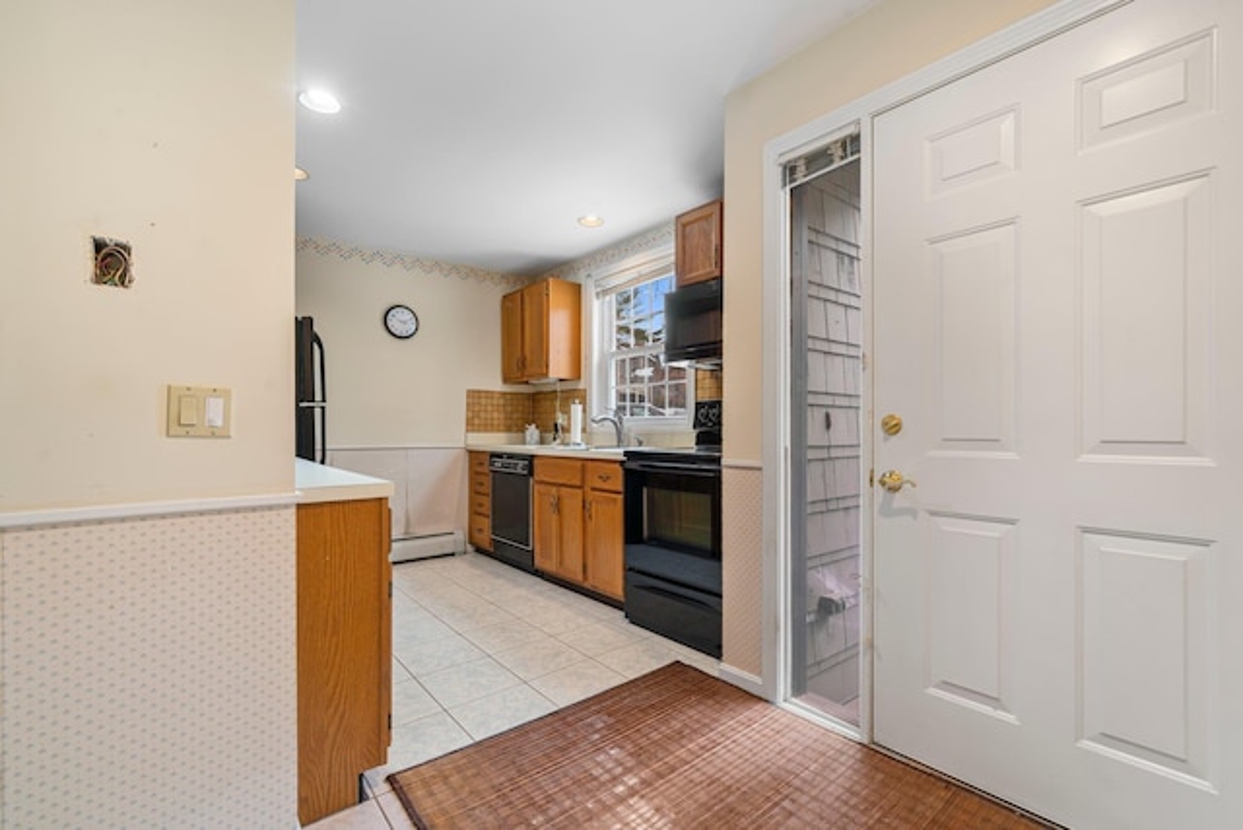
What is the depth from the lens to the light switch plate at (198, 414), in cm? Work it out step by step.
Opposite edges: (167, 411), (231, 411)
True size parallel to the image plane ≈ 14.6 cm
Size in pixels = 231 - 167 = 64 px
Focal length ≈ 530 px
Depth = focal length · true size / size in pixels = 530 · 14.6 / 64 = 120.9 cm
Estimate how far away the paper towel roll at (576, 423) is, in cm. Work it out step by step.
Opposite edges: (576, 400), (576, 445)
True size parallel to the image plane ≈ 35.2 cm
Size in pixels = 445 - 400 = 45 px
Depth = focal length · true size / size in pixels = 530 · 35.2 / 45 = 414.6 cm
